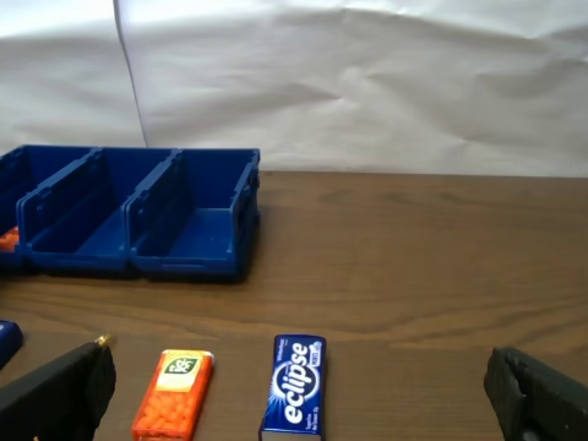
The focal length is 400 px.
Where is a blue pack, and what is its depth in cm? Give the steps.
Position in the image: (294, 418)
Edge pixels: (269, 387), (323, 388)
Apparent size = √((323 - 269)² + (388 - 387)²) = 54 px
Real size ≈ 3.4 cm
Distance = focal length × real size / apparent size = 400 × 3.4 / 54 = 25.2 cm
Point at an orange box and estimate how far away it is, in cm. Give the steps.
Position in the image: (168, 412)
Edge pixels: (149, 389), (201, 405)
Apparent size = √((201 - 149)² + (405 - 389)²) = 54 px
Real size ≈ 3.7 cm
Distance = focal length × real size / apparent size = 400 × 3.7 / 54 = 27.4 cm
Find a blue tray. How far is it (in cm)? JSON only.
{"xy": [150, 214], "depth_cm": 38.8}
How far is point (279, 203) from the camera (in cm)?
53.5
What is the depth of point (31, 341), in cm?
32.4
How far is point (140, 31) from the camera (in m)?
0.52
